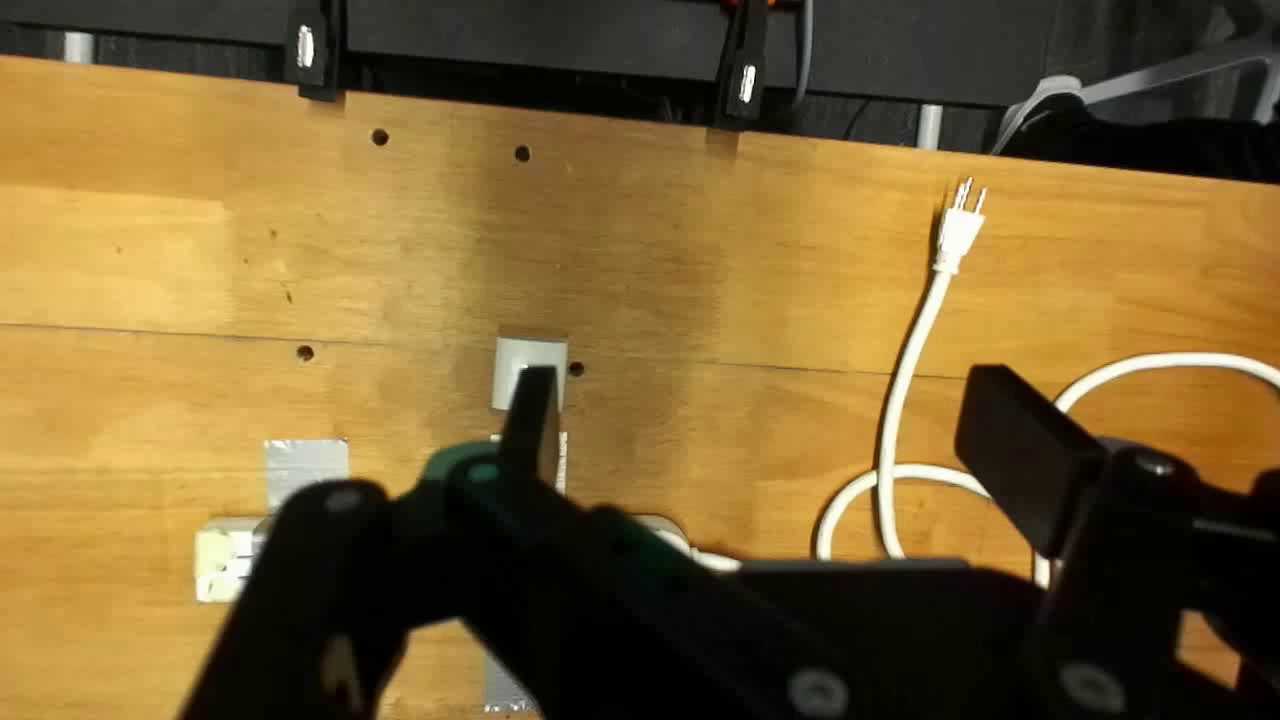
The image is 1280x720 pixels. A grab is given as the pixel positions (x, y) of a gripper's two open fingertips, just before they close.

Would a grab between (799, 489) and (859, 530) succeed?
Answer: Yes

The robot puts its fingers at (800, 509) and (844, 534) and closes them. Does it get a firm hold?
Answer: Yes

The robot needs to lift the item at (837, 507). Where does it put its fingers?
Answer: [[816, 493], [849, 519]]

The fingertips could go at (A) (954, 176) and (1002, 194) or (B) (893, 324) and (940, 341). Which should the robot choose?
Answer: B

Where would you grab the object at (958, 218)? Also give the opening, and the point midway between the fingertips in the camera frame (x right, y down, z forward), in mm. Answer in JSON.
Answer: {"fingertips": [[878, 369], [922, 378]], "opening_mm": 31, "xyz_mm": [168, 6, 478]}

